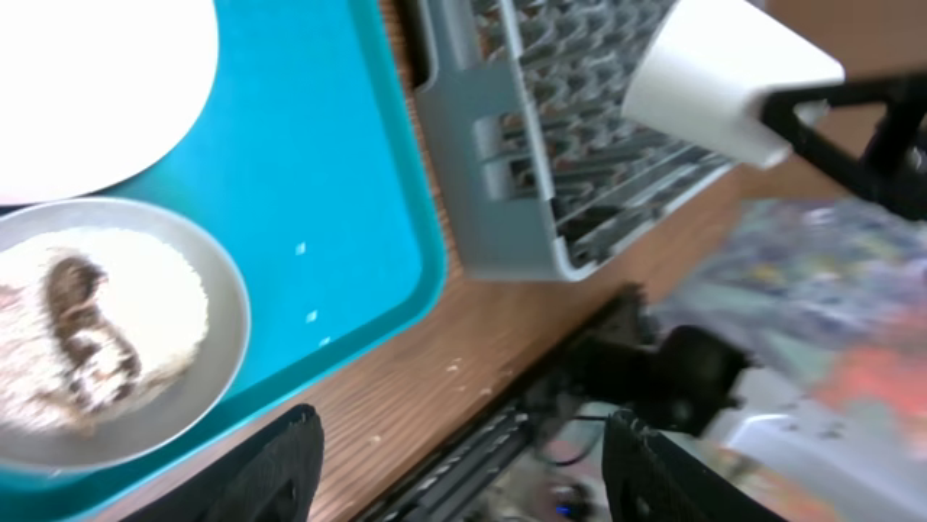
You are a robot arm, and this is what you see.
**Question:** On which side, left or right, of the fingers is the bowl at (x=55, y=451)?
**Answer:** left

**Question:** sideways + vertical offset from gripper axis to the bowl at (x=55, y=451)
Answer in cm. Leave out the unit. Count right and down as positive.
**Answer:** -17.8, 9.2

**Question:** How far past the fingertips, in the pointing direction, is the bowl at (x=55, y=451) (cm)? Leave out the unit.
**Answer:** 7.5

